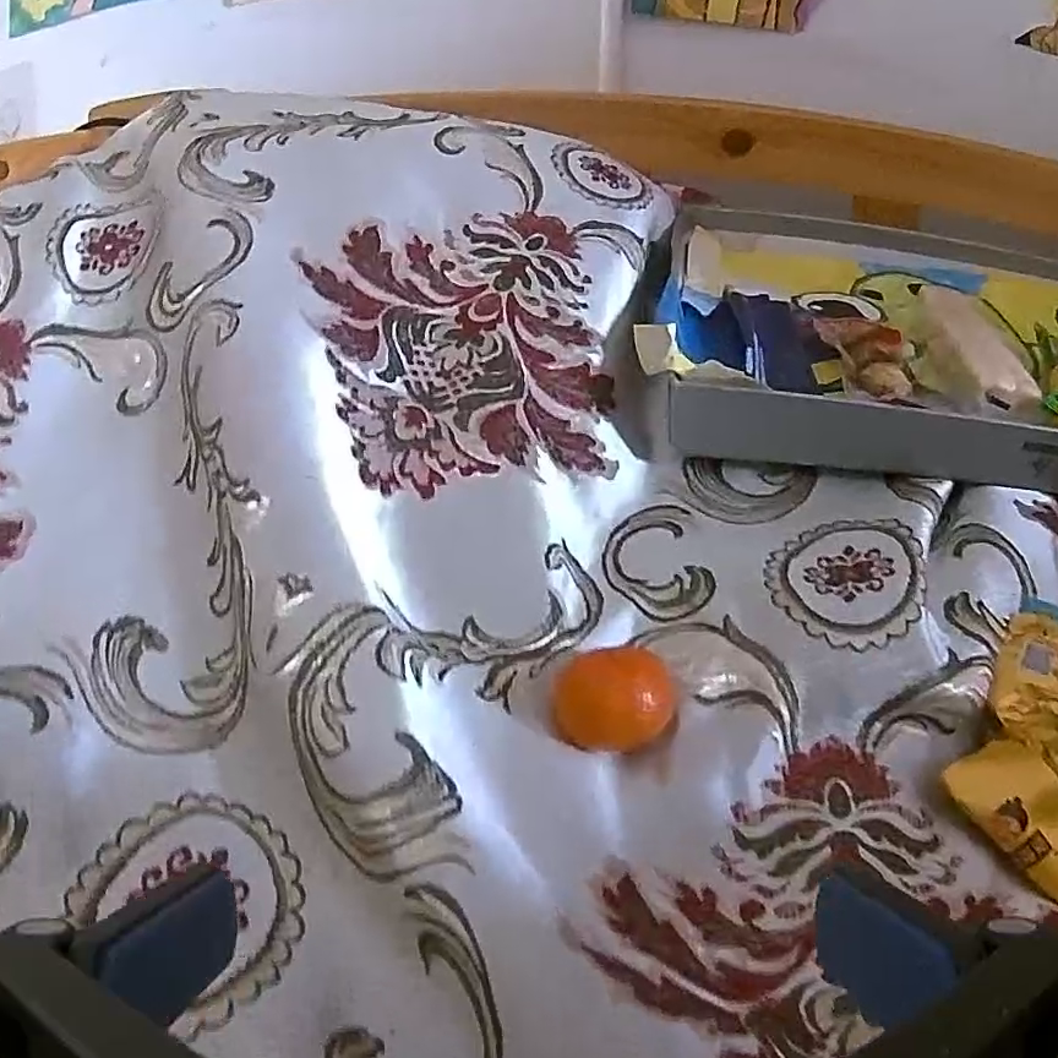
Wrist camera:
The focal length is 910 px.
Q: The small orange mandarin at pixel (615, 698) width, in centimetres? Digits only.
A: 4.3
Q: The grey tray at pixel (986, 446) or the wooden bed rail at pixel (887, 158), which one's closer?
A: grey tray
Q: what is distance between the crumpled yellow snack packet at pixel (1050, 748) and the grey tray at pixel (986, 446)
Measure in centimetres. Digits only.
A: 14.3
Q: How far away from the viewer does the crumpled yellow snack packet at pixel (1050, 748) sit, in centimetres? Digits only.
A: 27.4
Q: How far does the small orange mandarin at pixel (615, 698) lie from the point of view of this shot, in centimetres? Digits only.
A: 28.3
